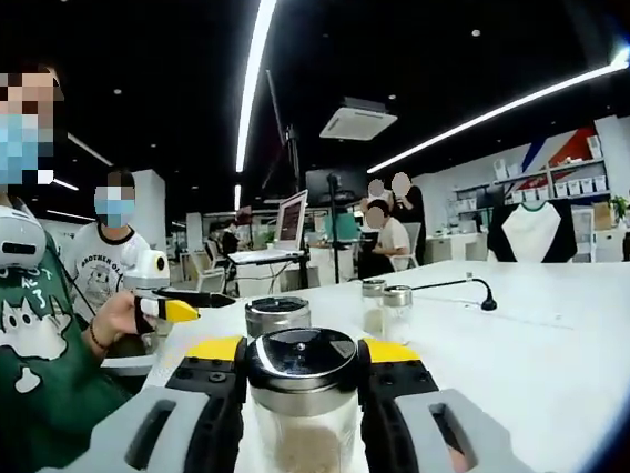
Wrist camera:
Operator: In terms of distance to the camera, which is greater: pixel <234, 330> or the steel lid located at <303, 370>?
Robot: Pixel <234, 330>
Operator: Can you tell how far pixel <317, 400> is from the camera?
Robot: 0.08 metres
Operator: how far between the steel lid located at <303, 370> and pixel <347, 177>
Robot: 2.30 metres
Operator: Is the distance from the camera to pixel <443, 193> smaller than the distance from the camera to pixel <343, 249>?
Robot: No
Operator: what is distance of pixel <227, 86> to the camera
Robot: 2.16 metres
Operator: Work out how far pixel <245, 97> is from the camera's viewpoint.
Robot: 2.10 metres
